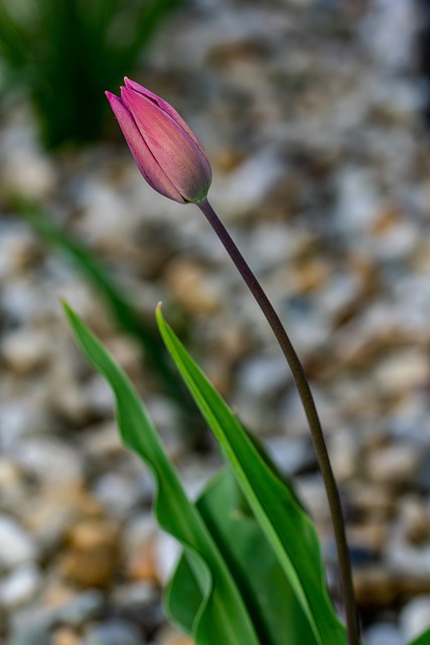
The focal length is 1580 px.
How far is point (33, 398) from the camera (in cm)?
84.8
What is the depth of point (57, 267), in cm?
97.4
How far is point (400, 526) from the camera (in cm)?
72.4
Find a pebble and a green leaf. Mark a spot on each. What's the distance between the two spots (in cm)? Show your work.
Pebble: pixel (50, 461), depth: about 79.2 cm
Green leaf: pixel (113, 302), depth: about 77.4 cm
Difference in the image plane: about 8.6 cm
Depth difference = 79.2 - 77.4 = 1.8 cm
Total distance = sqrt(difference in the image plane^2 + depth difference^2) = sqrt(8.6^2 + 1.8^2) = 8.8 cm
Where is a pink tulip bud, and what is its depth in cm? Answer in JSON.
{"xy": [161, 144], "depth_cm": 46.2}
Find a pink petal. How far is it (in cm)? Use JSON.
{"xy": [142, 151], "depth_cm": 46.4}
